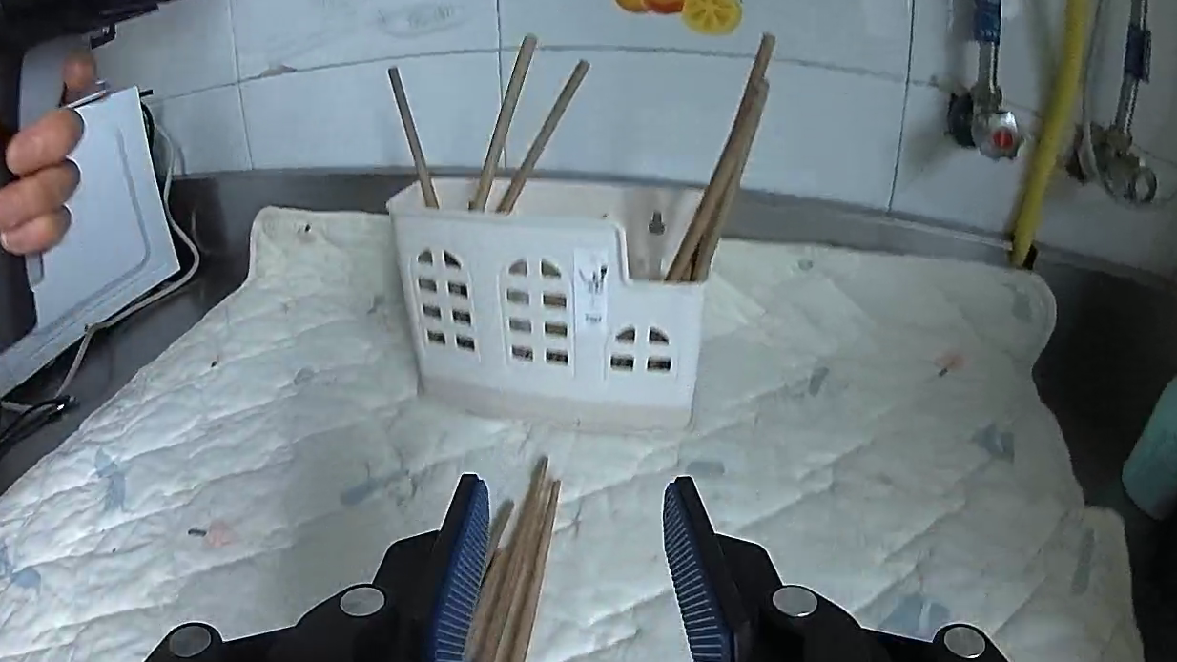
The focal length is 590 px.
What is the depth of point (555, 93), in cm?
45.6
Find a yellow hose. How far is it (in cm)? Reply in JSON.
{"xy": [1051, 137], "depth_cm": 31.7}
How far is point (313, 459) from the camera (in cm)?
35.1
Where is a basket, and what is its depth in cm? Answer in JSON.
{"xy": [543, 310], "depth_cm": 34.0}
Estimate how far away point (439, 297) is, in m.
0.359
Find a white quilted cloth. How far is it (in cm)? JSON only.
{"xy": [871, 430], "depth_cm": 36.2}
